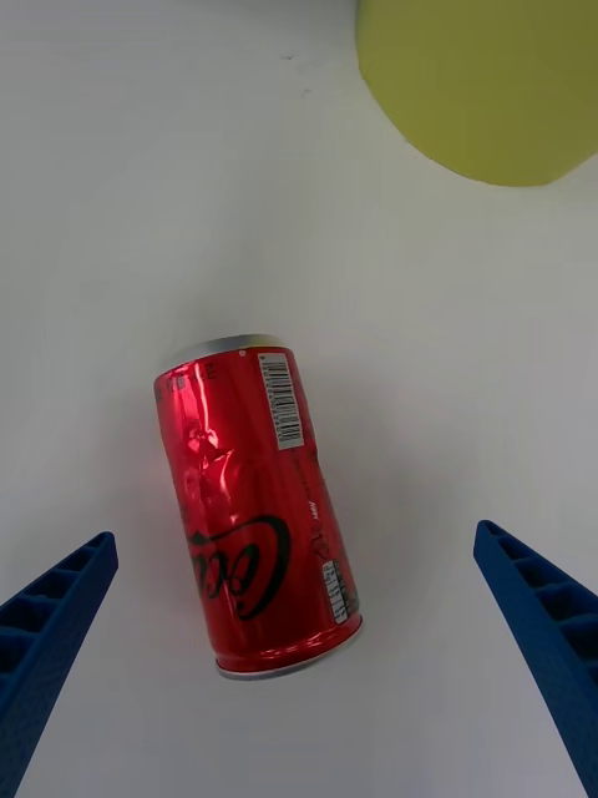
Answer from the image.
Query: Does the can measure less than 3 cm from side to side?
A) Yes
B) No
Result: B)
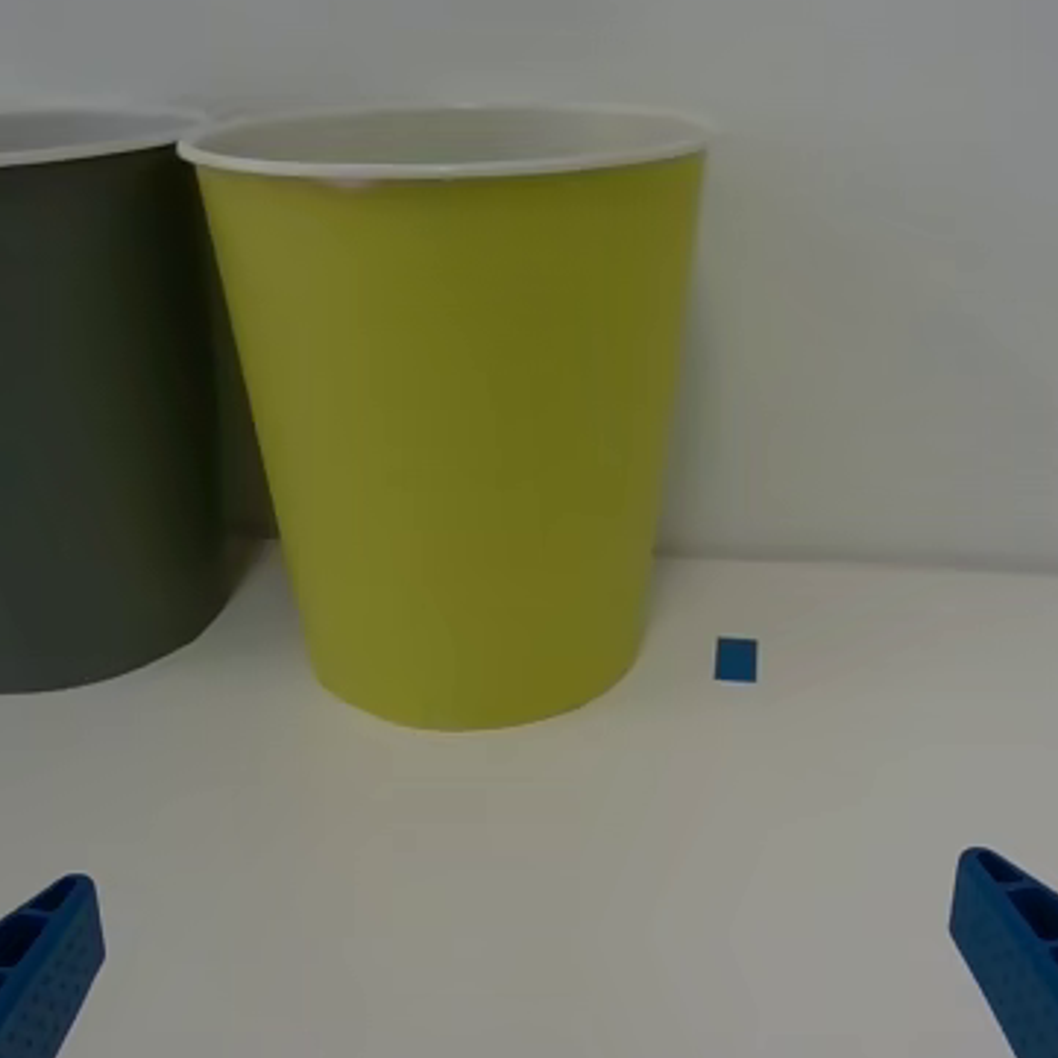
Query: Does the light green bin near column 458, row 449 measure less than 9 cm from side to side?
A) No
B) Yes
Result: A)
